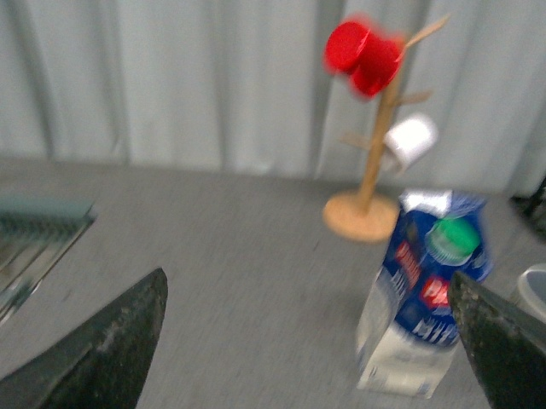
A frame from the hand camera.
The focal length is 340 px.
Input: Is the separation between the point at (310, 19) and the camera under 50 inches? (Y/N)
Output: Y
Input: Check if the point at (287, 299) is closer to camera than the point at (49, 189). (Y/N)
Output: Y
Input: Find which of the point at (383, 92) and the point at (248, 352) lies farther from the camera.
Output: point at (383, 92)
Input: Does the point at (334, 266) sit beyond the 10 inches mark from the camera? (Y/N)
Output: Y
